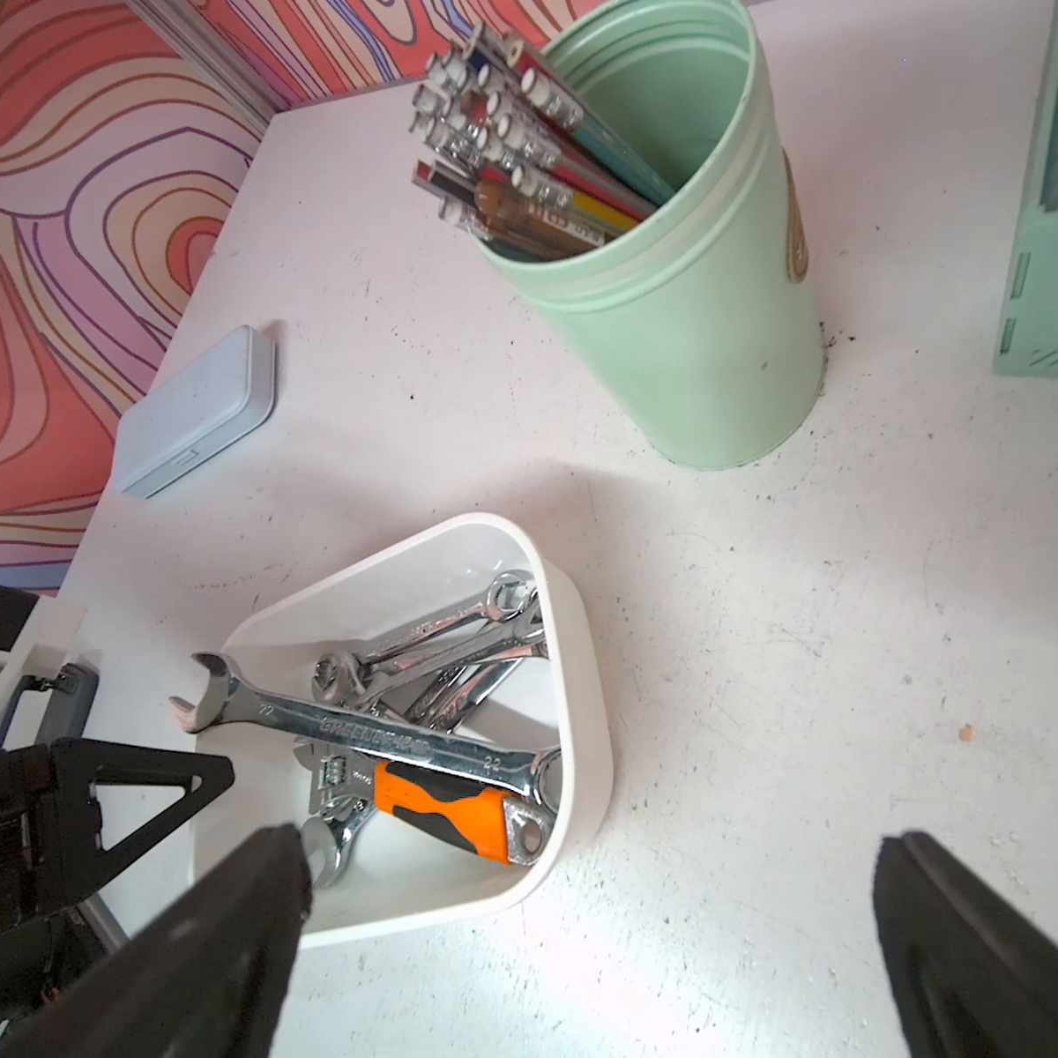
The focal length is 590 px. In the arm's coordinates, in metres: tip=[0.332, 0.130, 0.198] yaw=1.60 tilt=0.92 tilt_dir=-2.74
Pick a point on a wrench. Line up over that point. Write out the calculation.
Wrench: at (234, 703)
Spot straight below the gripper: (796, 810)
Gap right in the image ≈ -0.298 m
Gap up in the image ≈ 0.047 m
Image right, in the arm's axes = (cos(yaw), sin(yaw)) = (cos(1.60), sin(1.60)) = (-0.029, 1.000)
Image up, in the arm's axes = (-sin(yaw), cos(yaw)) = (-1.000, -0.029)
Move = gap right × image right + gap up × image up = -0.298 × (-0.029, 1.000) + 0.047 × (-1.000, -0.029) = (-0.038, -0.299) m
New position = tip + move = (0.332, 0.130) + (-0.038, -0.299) = (0.294, -0.169) m
Distance to move = √((-0.038)² + (-0.299)²) = 0.301 m
Already lined up (within 0.02 m)? 0.301 ≥ 0.02, so no
